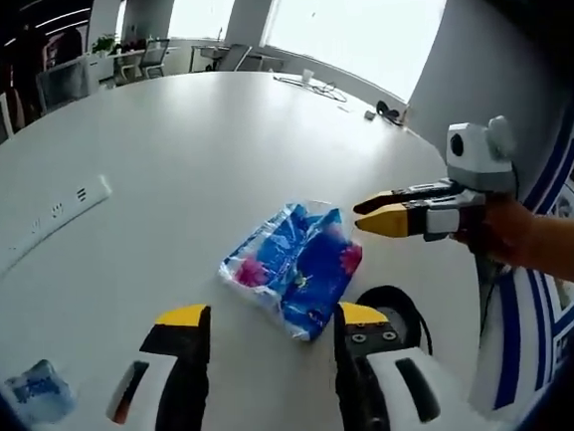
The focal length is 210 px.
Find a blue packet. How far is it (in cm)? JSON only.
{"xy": [293, 266], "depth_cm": 16.3}
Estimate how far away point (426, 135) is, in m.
1.445
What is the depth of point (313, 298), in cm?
17.6
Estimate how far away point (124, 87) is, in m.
0.506
